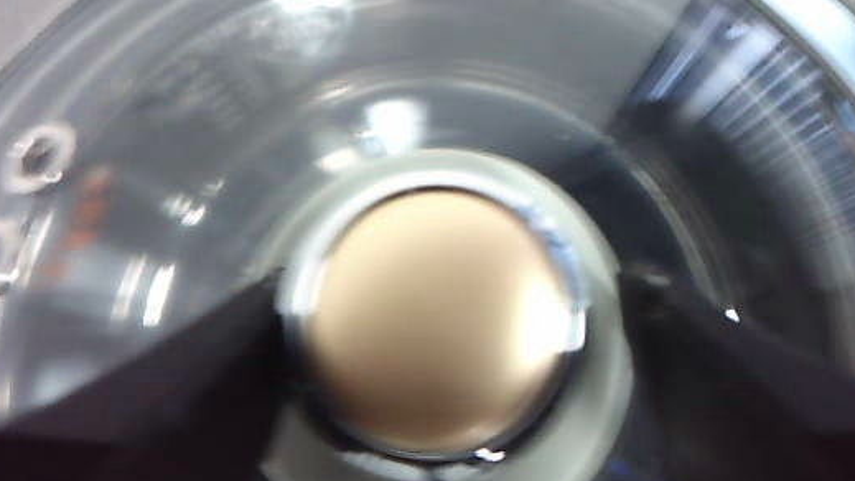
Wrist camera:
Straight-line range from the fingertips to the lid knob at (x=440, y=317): 18 mm.
